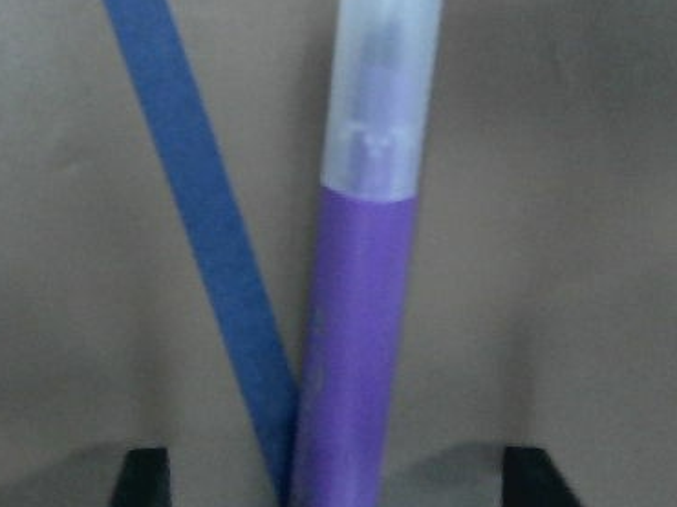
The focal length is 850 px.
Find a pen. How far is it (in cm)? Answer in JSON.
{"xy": [388, 11], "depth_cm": 13.0}
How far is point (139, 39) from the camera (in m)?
0.140
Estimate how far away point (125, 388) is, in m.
0.155
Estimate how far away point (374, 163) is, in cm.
13.4
